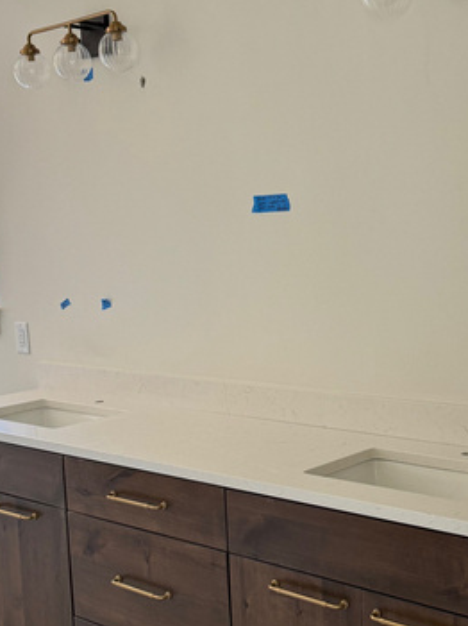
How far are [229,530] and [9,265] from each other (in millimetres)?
1800

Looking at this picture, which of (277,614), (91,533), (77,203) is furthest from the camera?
(77,203)

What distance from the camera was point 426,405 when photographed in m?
2.42

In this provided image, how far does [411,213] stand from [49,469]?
1.20 m

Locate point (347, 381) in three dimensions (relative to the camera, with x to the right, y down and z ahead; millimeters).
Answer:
(315, 193, 2600)

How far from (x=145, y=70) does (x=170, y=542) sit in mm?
1521

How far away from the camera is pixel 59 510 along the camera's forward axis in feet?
8.41

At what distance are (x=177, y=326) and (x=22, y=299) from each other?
820 millimetres

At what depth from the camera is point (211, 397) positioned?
9.58 feet

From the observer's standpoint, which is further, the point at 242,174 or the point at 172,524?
the point at 242,174

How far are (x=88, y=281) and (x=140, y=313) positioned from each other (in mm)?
276

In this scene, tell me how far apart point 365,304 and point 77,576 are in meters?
1.09

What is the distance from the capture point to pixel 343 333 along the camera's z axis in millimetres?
2596

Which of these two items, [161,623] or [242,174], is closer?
[161,623]

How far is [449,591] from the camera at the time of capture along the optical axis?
5.81 feet

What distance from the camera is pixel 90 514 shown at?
2.48 metres

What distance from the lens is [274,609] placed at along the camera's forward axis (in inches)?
81.4

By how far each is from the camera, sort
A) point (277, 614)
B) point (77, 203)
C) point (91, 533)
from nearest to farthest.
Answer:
point (277, 614)
point (91, 533)
point (77, 203)

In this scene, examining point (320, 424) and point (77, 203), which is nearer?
point (320, 424)

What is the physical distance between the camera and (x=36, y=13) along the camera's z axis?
3323 millimetres

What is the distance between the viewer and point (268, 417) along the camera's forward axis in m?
2.77

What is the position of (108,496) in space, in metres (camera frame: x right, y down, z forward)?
(-0.33, 0.48, 2.42)

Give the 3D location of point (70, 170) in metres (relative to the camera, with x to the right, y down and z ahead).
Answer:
(-0.57, -0.49, 3.30)
